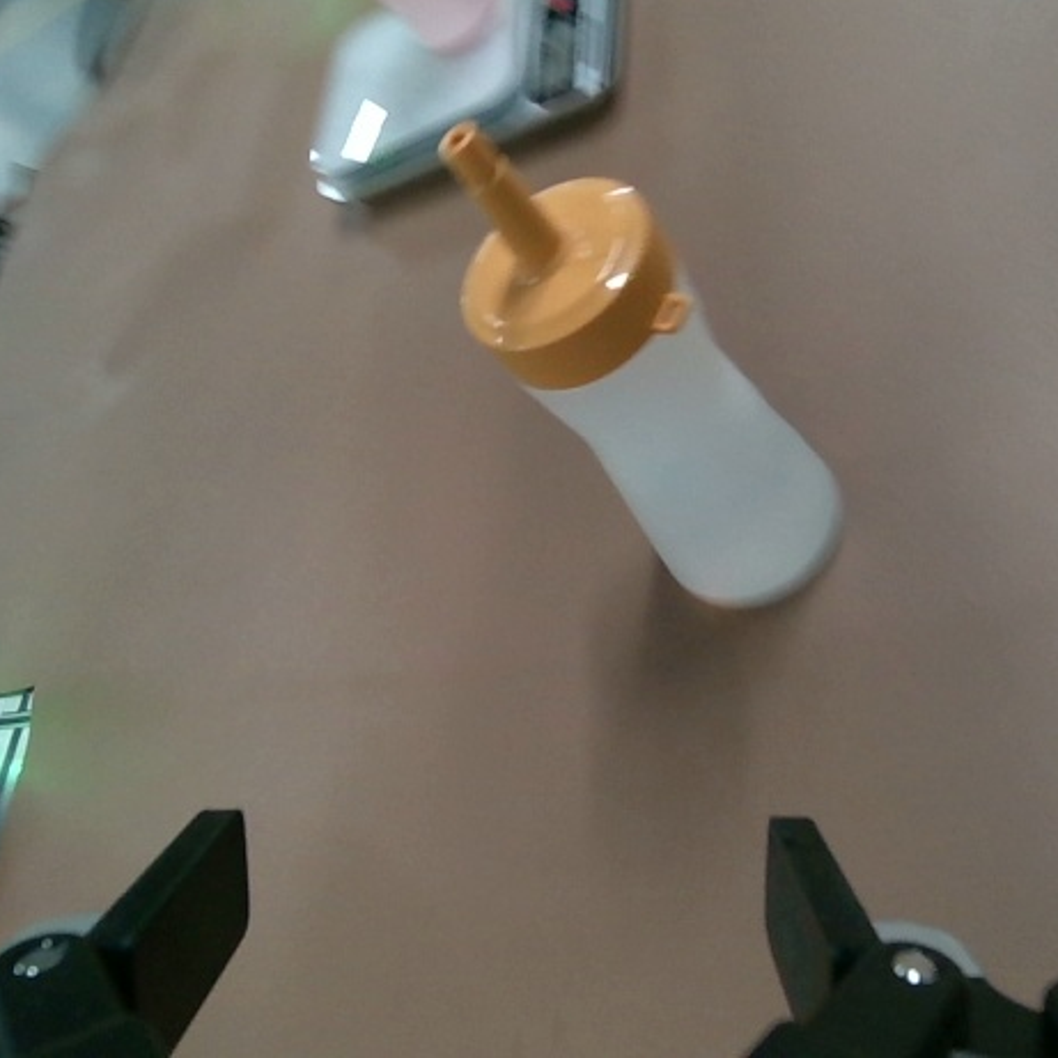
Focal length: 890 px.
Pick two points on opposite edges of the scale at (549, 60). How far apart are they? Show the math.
Actual size ≈ 20.4 cm
Edge pixels: (317, 124), (621, 1)
Size in pixels = √((621 - 317)² + (124 - 1)²) = 328 px
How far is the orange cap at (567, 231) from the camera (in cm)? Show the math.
Actual size ≈ 5.0 cm
Edge pixels: (464, 284), (641, 195)
Size in pixels = √((641 - 464)² + (284 - 195)²) = 198 px
Depth = focal length · actual size / size in pixels = 890 · 5.0 / 198 = 22.5 cm
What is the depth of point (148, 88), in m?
0.834
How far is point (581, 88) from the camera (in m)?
0.478
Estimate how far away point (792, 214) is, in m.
0.399
